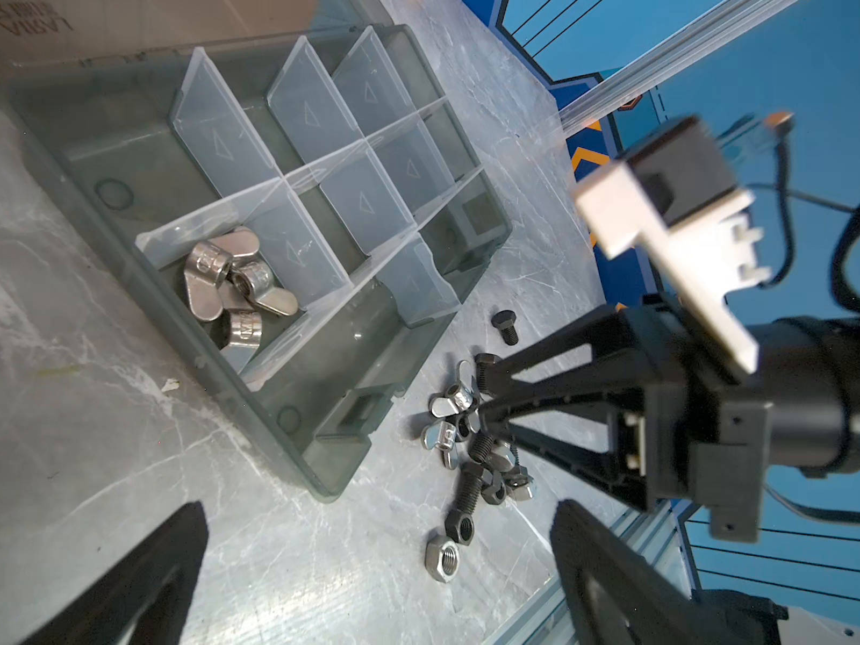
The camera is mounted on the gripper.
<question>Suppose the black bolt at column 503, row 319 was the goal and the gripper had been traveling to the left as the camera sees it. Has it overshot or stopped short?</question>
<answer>Overshot</answer>
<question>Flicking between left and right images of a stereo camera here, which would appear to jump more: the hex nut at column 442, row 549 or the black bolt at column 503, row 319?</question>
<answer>The hex nut</answer>
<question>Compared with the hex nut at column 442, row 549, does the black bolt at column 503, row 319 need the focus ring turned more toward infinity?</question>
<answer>Yes</answer>
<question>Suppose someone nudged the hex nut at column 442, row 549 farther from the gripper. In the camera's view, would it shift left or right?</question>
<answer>Right</answer>
